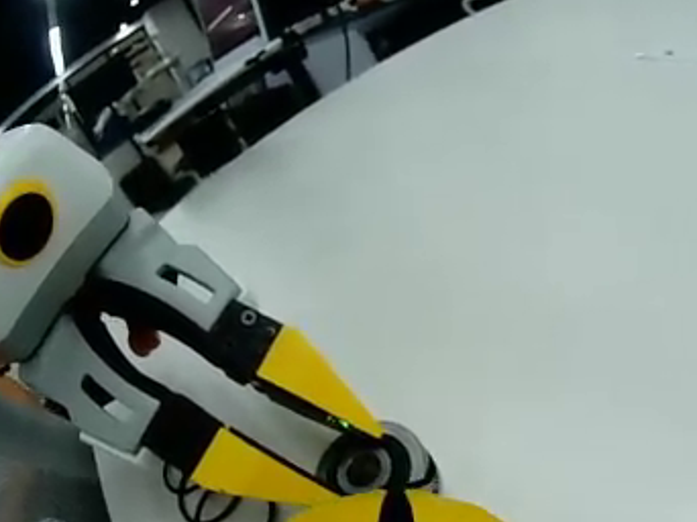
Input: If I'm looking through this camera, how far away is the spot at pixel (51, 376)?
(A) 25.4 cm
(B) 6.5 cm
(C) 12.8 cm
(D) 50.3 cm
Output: (C) 12.8 cm
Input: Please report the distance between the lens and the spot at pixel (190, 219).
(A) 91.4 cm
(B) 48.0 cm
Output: (B) 48.0 cm
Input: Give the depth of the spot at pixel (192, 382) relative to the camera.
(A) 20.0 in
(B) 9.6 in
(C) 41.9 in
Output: (B) 9.6 in
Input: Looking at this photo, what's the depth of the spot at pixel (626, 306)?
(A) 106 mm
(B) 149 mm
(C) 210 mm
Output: (B) 149 mm
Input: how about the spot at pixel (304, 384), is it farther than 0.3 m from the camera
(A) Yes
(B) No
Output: (B) No
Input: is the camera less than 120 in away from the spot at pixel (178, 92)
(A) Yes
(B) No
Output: (B) No
